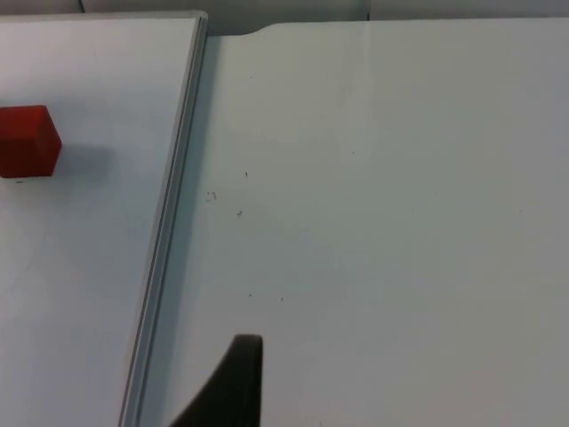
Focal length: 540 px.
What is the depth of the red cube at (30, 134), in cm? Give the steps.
Physical size ≈ 6.8 cm
Opposite edges: (30, 106), (30, 176)
Size in pixels = 176 − 106 = 70 px
Distance = focal length × physical size ÷ size in pixels = 540 × 6.8 ÷ 70 = 52.5 cm
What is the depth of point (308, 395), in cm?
39.5
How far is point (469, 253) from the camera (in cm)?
46.9
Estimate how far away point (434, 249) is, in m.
0.474
